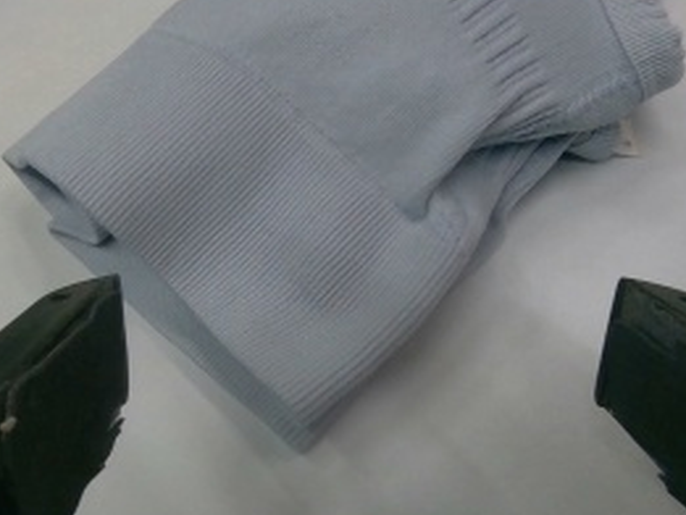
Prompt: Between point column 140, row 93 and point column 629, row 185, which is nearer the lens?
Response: Point column 140, row 93 is the nearer one.

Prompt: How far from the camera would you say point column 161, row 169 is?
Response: Somewhere near 14.7 centimeters.

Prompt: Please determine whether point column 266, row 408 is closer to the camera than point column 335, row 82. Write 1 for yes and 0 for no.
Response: 1

